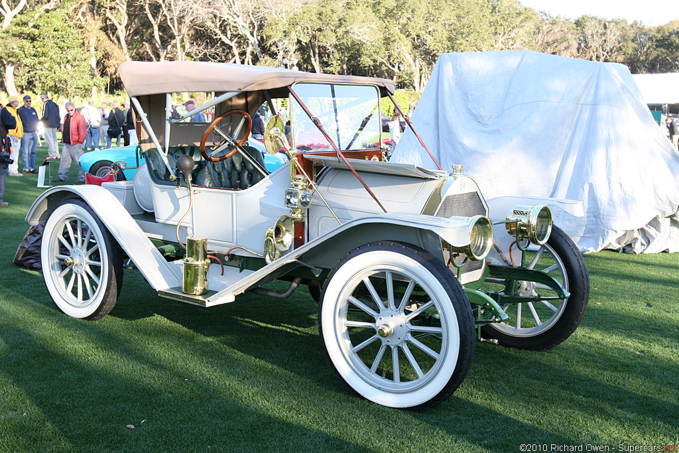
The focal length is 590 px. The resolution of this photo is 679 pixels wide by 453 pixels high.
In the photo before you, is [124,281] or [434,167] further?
[434,167]

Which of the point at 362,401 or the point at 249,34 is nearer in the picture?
the point at 362,401

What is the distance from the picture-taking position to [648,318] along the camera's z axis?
5.39m

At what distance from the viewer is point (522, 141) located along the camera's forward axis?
340 inches

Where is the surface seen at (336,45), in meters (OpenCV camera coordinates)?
(-0.24, -14.38, 46.91)

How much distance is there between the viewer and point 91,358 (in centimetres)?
417

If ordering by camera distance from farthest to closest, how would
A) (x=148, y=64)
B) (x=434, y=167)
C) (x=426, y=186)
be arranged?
(x=434, y=167) → (x=148, y=64) → (x=426, y=186)

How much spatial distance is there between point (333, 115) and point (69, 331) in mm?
2709

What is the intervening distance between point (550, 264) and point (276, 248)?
431 cm

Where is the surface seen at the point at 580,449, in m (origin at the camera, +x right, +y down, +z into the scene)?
(1.28, 1.18, 3.14)

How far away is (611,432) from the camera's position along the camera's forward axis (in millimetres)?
3305

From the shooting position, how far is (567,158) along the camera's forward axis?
843 cm

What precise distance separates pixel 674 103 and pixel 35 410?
2896 cm

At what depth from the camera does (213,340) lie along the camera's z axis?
463 centimetres

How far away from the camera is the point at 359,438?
3.18m

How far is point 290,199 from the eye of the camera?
408 cm

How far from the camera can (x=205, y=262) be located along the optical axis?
4215 millimetres

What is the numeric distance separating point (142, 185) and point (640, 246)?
260 inches

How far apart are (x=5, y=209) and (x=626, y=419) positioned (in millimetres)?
9938

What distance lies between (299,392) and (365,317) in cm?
157

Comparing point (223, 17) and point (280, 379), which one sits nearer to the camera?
point (280, 379)

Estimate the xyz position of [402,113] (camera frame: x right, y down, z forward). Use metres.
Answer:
(0.53, -0.96, 5.02)

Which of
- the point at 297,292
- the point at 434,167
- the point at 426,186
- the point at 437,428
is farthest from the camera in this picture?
the point at 434,167
